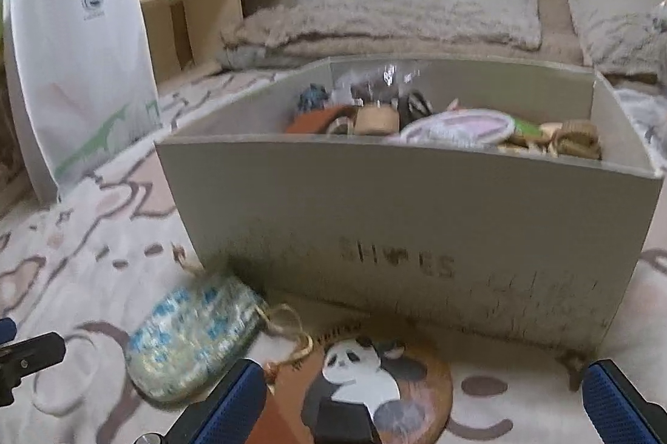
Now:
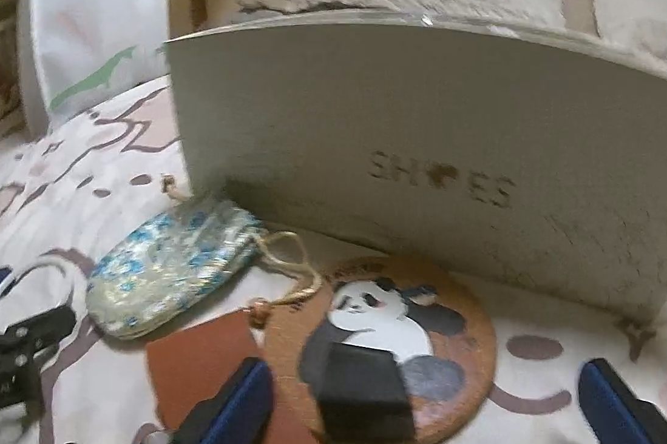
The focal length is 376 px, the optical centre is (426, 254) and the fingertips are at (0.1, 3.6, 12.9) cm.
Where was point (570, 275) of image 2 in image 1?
[514, 323]
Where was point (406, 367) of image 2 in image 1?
[380, 410]
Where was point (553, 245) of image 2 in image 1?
[495, 303]
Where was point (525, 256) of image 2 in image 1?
[474, 311]
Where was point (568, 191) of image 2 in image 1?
[502, 263]
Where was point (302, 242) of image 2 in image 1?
[296, 313]
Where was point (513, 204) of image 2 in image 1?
[455, 275]
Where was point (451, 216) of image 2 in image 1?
[410, 284]
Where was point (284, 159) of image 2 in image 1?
[274, 243]
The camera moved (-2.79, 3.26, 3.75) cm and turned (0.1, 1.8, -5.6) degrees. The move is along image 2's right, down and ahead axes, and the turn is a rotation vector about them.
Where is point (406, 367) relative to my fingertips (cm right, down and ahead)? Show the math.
In image 1: (380, 410)
Lens distortion: too large to triangulate
Depth by eye ≈ 13.5 cm
Right of the camera ≈ -0.8 cm
Down from the camera ≈ 4.2 cm
Offset = (right, down, depth) - fingertips = (-0.8, 4.2, 13.5) - (0.1, 3.6, 12.9) = (-0.9, 0.6, 0.6) cm
Between the fingers? yes
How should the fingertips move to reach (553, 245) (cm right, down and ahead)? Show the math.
In image 1: (495, 303)
Lens distortion: small
With the camera's turn undone = (495, 303) rotated by (-0.1, -1.8, 5.6) degrees = (478, 309)
Shift in x = 478 - 553 = -75 px
Pixels from centre = 478 - 426 = 52 px
Depth = (focal length * move right - pixels from centre * move ahead) / shift = (376 * (-2.79) - 52 * 3.75) / (-75) = (-1049.04 - 195) / (-75) = -1244.04 / (-75) = 16.6 cm
Right of the camera ≈ 5.8 cm
Down from the camera ≈ -0.4 cm
Offset = (right, down, depth) - fingertips = (5.8, -0.4, 16.6) - (0.1, 3.6, 12.9) = (5.7, -4.0, 3.7) cm
Between the fingers? no
